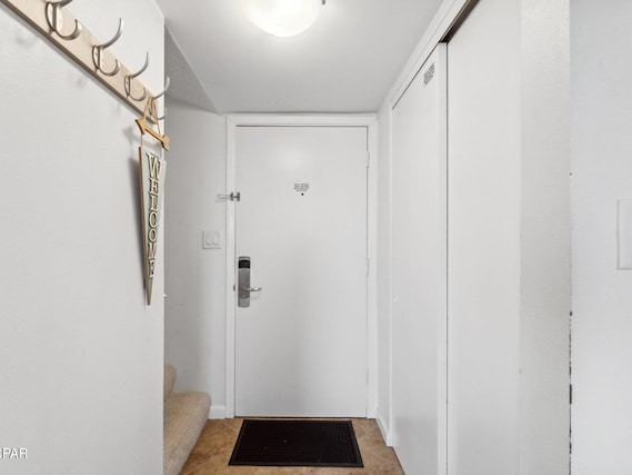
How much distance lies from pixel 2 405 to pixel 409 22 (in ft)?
5.82

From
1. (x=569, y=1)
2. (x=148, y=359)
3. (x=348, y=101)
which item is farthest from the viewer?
(x=348, y=101)

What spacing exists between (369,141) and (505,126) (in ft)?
5.18

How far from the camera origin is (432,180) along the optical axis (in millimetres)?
1512

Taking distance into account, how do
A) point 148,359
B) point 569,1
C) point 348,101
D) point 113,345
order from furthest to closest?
point 348,101, point 148,359, point 113,345, point 569,1

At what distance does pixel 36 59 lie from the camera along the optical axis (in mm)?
670

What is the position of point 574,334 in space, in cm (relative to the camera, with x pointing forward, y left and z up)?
(71, -51, -19)

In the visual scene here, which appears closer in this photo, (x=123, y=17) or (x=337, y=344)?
(x=123, y=17)

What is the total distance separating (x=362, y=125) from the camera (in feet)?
8.38

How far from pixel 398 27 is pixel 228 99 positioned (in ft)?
3.90

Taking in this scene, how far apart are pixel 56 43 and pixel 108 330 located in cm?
72

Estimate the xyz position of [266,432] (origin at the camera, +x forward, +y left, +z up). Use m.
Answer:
(2.28, 0.33, -1.28)

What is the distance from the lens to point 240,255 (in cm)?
249

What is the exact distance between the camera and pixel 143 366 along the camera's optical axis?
3.98ft

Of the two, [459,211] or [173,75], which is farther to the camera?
[173,75]

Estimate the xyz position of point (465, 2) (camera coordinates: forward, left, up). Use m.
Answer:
(1.21, -0.51, 0.81)

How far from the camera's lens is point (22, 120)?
64 centimetres

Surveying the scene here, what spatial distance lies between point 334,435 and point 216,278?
1.32m

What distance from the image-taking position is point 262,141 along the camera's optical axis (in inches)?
98.7

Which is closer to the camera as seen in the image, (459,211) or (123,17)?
(123,17)

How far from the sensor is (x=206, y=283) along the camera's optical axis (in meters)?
2.48

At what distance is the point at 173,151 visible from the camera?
8.07ft

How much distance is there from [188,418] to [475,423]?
166cm
